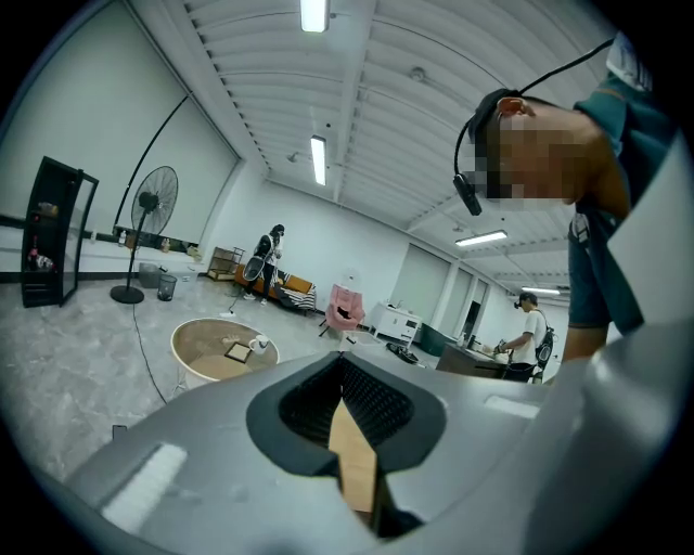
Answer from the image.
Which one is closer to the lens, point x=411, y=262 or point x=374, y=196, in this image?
point x=374, y=196

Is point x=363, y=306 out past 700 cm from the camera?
nope

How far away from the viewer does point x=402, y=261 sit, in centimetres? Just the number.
428

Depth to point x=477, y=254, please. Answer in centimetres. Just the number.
374

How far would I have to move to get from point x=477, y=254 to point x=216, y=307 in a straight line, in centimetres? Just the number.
586

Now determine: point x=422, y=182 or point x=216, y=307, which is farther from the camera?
point x=422, y=182

